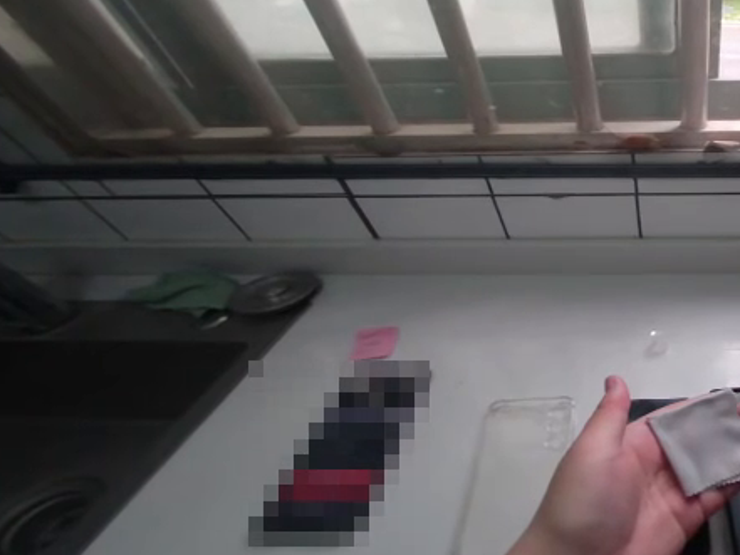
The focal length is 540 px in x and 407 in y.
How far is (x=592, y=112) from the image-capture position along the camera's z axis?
454mm

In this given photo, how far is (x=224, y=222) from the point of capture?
76.9 cm

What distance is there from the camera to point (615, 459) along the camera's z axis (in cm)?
29.8

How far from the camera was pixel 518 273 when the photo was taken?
0.640 m

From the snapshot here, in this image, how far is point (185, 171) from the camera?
28.25 inches

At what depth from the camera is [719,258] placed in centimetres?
50.1

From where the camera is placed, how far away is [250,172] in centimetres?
68.3

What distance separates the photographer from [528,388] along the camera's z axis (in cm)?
49.7

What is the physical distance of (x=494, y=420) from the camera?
0.488m
